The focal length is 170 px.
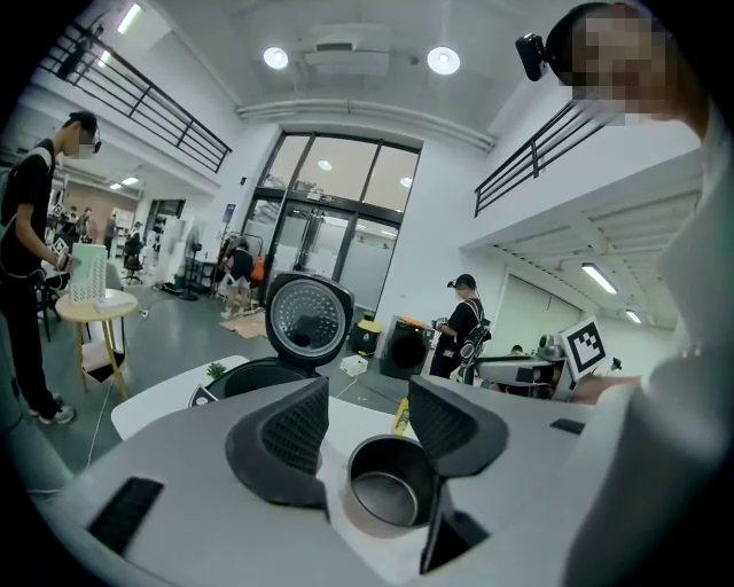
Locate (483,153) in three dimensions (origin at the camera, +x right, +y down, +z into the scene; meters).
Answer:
(2.570, -3.145, 2.813)

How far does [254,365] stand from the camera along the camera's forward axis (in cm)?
41.2

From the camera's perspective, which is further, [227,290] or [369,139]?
[369,139]

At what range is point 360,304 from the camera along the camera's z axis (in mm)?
3433

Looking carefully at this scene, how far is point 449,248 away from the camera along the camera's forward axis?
3010 millimetres

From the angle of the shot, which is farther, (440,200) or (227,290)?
(440,200)

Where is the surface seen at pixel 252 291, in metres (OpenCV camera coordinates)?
(-2.530, -0.029, 3.385)

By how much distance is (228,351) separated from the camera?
5.647 ft

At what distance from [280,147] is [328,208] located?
2.396 meters

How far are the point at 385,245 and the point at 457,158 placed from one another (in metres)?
2.491

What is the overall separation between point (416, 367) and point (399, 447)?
7.396ft

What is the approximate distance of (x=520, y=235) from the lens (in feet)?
5.715

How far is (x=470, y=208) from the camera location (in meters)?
2.932

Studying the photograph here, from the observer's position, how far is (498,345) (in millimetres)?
3068

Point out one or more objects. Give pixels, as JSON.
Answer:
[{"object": "pot", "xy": [390, 492]}]

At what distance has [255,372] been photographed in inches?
16.15

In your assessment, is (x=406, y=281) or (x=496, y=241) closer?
(x=496, y=241)

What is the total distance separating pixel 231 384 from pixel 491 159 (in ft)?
15.431
